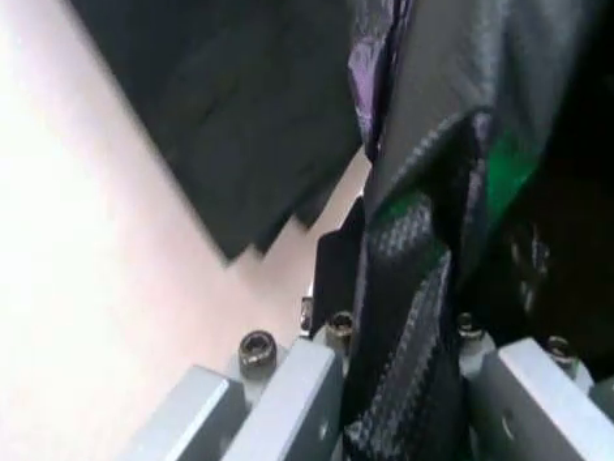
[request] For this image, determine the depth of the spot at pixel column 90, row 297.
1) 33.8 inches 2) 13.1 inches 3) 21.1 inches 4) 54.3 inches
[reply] 2
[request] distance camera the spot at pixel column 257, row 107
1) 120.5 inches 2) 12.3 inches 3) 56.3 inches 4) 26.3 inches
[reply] 2
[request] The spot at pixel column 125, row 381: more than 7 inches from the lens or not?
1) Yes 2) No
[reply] 1
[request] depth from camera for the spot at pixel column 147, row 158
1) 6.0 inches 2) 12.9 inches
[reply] 2
